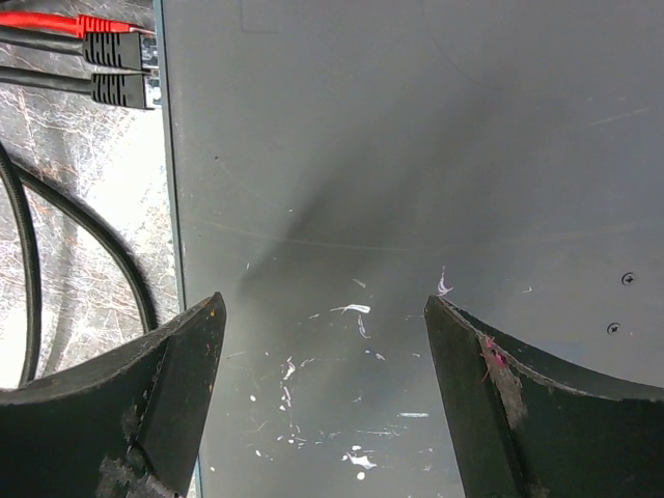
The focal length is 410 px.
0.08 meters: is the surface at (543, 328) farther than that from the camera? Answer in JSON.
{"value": true}
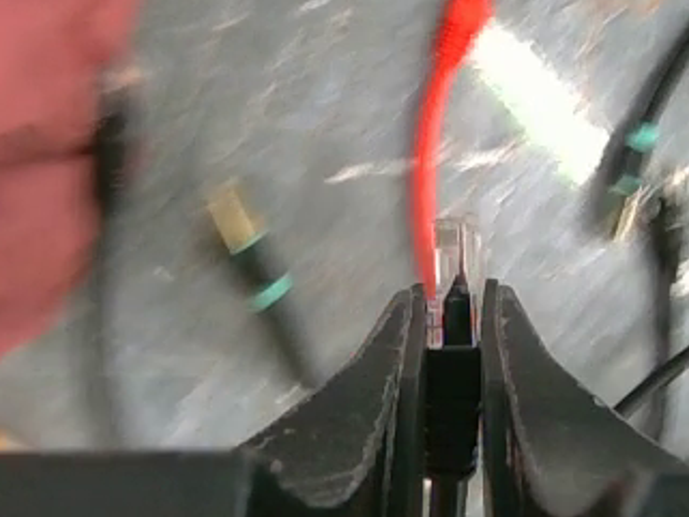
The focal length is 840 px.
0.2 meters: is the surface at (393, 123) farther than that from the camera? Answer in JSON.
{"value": true}
